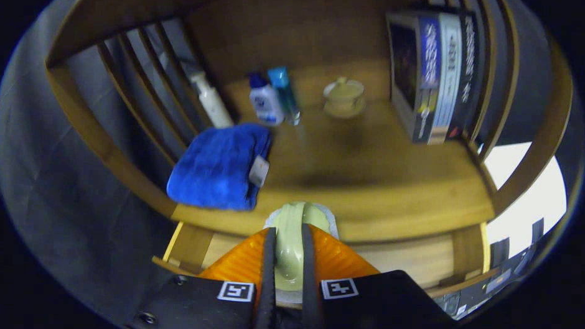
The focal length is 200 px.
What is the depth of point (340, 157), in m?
0.339
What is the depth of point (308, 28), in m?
0.345
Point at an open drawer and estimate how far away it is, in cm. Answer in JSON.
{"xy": [413, 261], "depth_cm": 23.1}
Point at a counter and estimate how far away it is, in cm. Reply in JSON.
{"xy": [382, 177], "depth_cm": 28.4}
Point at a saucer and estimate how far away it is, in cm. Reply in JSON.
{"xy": [345, 114], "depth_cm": 41.9}
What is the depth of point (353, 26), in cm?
33.6
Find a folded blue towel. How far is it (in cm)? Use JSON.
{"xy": [220, 165], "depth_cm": 31.5}
